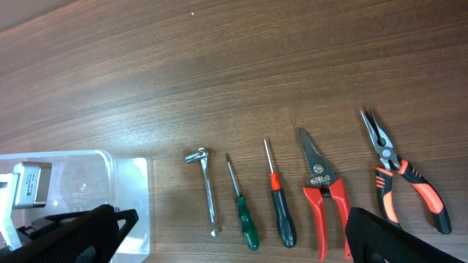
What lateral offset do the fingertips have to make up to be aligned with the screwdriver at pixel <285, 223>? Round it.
Right: 7 cm.
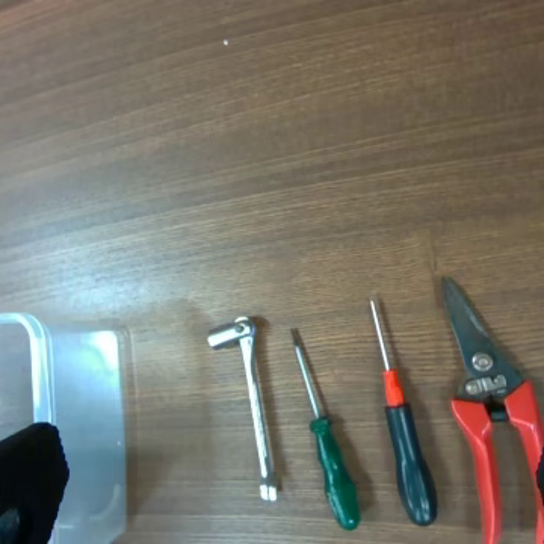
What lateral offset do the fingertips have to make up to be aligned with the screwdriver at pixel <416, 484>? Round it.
Right: 7 cm.
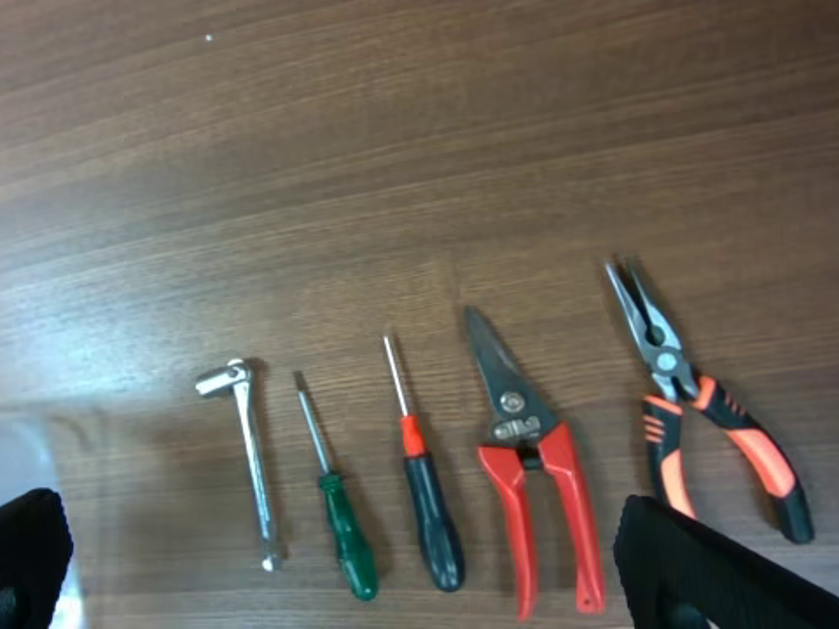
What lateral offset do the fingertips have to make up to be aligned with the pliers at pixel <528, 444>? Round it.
Right: 10 cm.
